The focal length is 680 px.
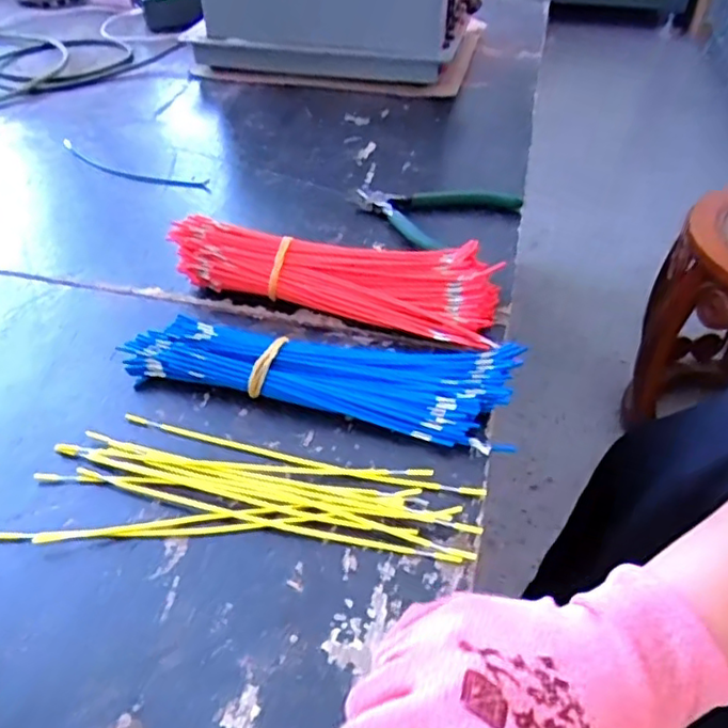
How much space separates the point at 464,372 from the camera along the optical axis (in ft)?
1.489

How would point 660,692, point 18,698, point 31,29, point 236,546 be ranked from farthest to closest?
point 31,29
point 236,546
point 18,698
point 660,692

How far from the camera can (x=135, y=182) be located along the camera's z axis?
674 millimetres

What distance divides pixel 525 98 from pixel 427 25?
0.154 metres

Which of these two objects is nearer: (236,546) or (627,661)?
(627,661)

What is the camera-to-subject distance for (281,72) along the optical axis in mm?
841

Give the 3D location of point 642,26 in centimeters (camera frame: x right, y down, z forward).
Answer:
(89.5, -109.0, 221.4)

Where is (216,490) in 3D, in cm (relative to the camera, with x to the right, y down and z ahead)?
(-8.6, 7.4, 39.7)

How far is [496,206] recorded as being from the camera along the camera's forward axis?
2.052ft

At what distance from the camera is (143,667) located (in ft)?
1.079

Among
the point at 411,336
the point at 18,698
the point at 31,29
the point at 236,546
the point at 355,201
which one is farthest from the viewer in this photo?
the point at 31,29

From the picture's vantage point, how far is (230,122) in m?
0.773

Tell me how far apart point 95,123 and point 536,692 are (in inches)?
30.08

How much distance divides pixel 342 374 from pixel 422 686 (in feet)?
0.786

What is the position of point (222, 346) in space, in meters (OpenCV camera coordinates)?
(-0.096, -0.012, 0.459)

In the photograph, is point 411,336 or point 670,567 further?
point 411,336

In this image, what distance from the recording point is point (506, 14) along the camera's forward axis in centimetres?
100.6

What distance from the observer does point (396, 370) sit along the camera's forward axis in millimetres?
453

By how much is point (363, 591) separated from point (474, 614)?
112 mm

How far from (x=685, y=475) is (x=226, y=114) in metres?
0.616

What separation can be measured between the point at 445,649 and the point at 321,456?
0.194 m

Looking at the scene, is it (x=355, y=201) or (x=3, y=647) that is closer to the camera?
(x=3, y=647)

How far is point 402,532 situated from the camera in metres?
0.376
